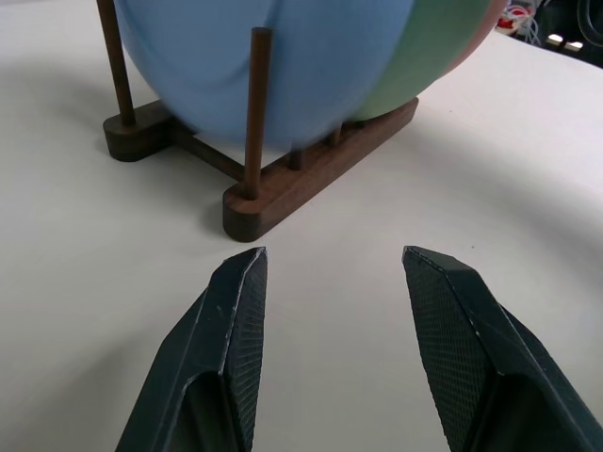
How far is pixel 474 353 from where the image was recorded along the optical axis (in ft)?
0.213

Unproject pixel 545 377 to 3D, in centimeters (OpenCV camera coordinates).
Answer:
(3.9, 2.4, 6.0)

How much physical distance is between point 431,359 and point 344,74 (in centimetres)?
10.2

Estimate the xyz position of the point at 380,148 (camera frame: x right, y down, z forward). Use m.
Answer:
(0.058, -0.059, 0.277)

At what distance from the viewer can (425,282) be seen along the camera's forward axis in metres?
0.089

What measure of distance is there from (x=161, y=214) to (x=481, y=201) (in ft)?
0.660

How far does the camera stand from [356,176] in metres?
0.246

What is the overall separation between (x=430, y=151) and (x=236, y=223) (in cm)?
17.8

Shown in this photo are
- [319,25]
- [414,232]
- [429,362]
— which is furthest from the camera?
[414,232]

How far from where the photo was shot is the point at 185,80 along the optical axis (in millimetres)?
172

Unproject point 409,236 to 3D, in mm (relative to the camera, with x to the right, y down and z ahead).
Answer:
(60, 6, 210)

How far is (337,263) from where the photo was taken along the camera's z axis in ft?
0.613

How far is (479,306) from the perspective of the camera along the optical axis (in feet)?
0.228

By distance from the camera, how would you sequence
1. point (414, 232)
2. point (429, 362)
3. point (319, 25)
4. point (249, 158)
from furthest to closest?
point (414, 232), point (249, 158), point (319, 25), point (429, 362)

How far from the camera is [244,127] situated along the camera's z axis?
0.552ft

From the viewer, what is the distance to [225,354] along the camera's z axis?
62 millimetres

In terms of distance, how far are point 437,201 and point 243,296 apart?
194 mm

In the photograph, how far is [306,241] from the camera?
195 mm

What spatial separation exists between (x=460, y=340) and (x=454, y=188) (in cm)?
20.5

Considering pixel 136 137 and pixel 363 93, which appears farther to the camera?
pixel 136 137

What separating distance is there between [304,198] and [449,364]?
14.7 centimetres

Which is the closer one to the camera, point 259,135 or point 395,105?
point 259,135

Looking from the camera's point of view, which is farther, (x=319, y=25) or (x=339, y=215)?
(x=339, y=215)
